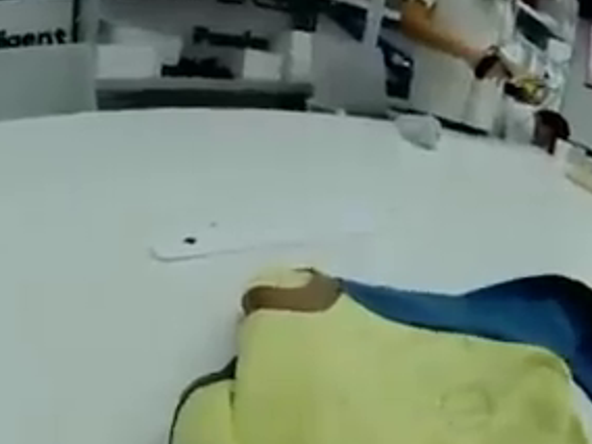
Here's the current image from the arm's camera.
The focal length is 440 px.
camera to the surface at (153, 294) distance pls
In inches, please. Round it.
The camera is 10 in from the surface at (153, 294).
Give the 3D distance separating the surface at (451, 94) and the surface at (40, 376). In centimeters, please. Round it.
They're about 150 cm apart.
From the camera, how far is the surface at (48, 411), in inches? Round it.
About 6 in from the camera.
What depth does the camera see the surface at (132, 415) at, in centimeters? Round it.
Its depth is about 17 cm.
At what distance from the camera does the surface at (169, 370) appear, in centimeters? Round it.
Maybe 20 cm.
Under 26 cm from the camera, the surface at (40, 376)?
yep
